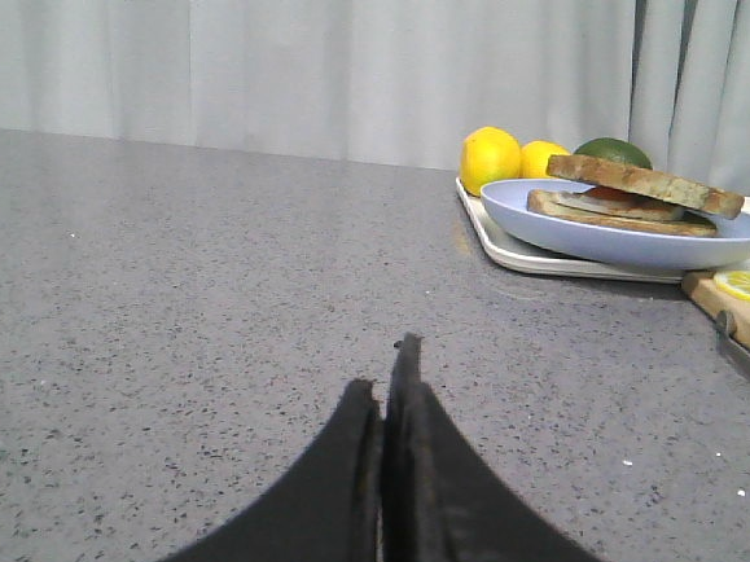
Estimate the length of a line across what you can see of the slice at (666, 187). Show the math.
True size ~ 14.7 cm
Opposite edges: (549, 160), (742, 206)
Size in pixels = sqrt((742 - 549)**2 + (206 - 160)**2) = 198 px
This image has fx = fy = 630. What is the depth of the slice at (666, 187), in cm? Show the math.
Distance = focal length * true size / size in pixels = 630 * 14.7 / 198 = 46.8 cm
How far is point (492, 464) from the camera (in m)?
0.257
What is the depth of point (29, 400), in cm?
26.9
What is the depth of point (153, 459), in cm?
24.2
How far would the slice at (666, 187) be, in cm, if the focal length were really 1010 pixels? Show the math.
Distance = focal length * true size / size in pixels = 1010 * 14.7 / 198 = 75.0 cm
